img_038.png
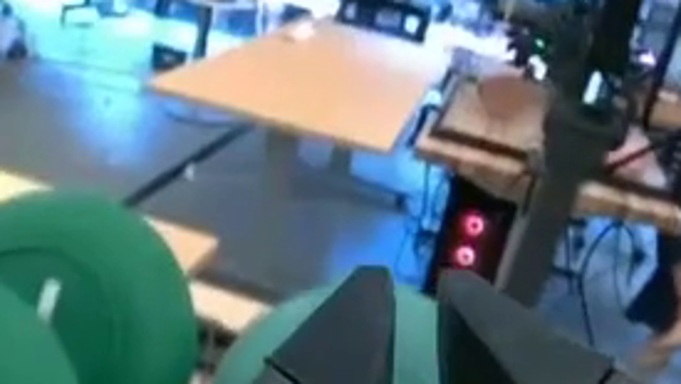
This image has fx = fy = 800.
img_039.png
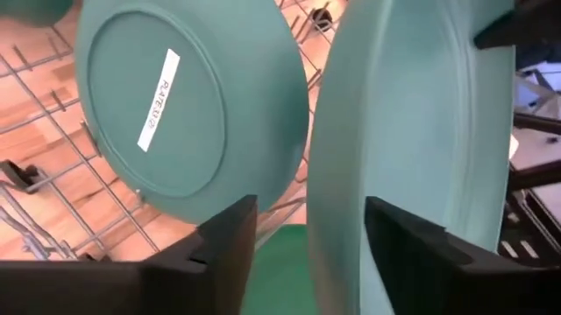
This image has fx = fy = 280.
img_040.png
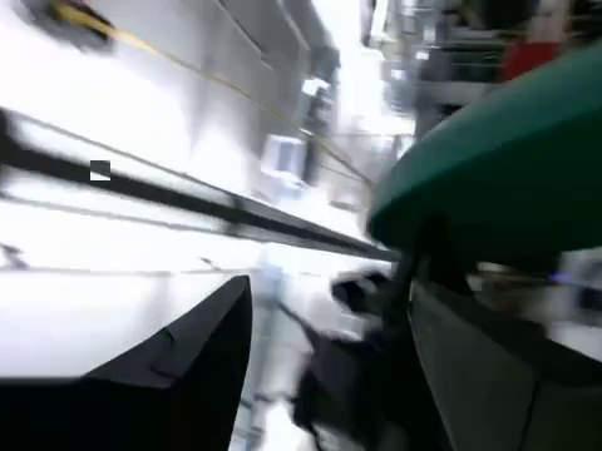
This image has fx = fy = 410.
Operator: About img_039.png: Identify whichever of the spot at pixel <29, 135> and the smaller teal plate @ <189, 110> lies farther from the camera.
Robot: The farther one is the spot at pixel <29, 135>.
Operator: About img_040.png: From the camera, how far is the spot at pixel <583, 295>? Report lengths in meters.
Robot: 1.02m from the camera.
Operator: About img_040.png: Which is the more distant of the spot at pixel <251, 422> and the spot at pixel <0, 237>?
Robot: That's the spot at pixel <251, 422>.
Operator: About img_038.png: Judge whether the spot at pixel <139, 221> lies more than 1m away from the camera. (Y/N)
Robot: N.
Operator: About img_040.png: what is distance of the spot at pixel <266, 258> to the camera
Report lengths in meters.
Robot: It's 3.99m away.
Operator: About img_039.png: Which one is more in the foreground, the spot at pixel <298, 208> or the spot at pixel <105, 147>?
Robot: The spot at pixel <105, 147> is in front.
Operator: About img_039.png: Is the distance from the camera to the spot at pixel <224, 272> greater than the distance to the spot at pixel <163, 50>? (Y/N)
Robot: N.
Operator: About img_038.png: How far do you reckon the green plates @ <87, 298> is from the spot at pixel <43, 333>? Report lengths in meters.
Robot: About 0.10m, straight-line.
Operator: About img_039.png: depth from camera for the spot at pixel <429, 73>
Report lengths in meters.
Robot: Its depth is about 0.19m.
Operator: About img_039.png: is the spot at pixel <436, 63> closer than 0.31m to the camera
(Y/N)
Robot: Y.
